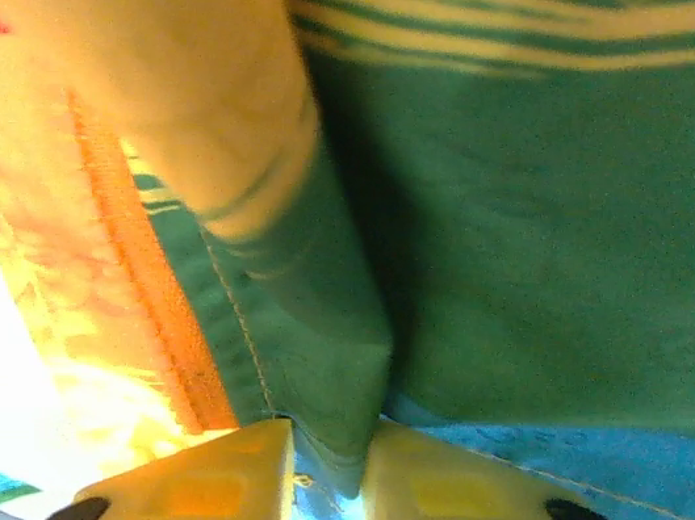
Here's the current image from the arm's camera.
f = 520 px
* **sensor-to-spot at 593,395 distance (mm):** 67
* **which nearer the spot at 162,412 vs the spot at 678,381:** spot at 678,381
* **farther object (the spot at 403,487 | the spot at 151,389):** spot at 151,389
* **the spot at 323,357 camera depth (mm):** 72
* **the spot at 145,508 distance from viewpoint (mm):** 61
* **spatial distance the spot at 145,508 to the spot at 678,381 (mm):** 66
